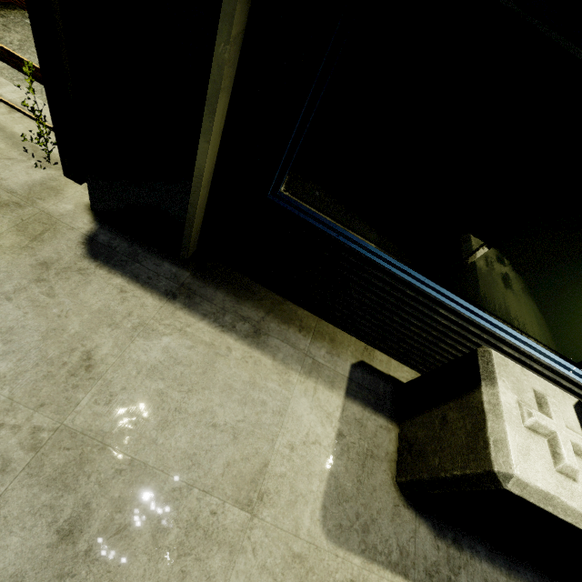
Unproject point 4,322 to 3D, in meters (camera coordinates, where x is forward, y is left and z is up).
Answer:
(1.92, 1.89, -0.21)

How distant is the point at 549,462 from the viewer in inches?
69.9

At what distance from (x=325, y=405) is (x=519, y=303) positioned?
5.81ft

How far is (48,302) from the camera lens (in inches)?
82.4

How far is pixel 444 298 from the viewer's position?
240cm

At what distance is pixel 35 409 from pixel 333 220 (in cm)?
232

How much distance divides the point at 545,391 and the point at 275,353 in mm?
2074

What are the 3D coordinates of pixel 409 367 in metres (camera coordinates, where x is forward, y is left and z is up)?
(3.11, -1.27, -0.82)

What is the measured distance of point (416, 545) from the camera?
214cm

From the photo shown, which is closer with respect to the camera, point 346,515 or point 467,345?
point 346,515

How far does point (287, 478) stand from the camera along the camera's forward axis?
2057mm

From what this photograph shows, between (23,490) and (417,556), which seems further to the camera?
(417,556)

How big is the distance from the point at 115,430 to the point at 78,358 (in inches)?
21.9

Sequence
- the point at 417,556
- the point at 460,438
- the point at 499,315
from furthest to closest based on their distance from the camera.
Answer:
the point at 499,315 → the point at 417,556 → the point at 460,438

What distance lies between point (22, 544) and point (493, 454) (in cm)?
255

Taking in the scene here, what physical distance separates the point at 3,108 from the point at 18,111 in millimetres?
120

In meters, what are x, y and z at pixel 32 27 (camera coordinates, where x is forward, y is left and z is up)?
(1.91, 1.70, 1.73)

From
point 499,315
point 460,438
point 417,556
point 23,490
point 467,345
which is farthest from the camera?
point 467,345

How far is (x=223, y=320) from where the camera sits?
2561 millimetres

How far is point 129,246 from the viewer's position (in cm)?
261

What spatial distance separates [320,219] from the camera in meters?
2.28

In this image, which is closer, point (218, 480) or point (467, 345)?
point (218, 480)

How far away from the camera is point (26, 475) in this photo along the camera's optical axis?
5.16ft
